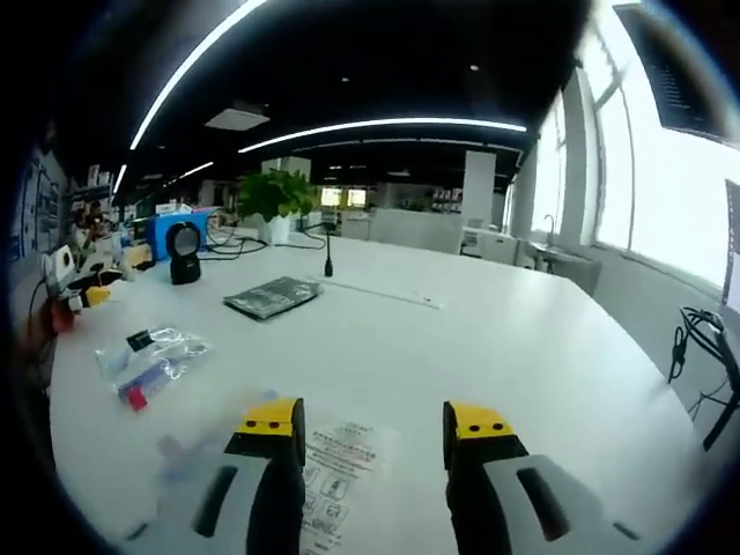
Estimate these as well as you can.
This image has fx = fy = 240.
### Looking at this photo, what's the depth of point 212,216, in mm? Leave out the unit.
1156

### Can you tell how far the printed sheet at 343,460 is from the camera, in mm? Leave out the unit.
133

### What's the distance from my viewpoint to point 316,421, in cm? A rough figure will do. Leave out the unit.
17

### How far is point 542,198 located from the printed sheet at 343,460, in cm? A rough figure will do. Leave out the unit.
374

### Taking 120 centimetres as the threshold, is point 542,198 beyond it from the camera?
yes

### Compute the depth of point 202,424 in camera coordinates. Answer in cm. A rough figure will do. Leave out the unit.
13

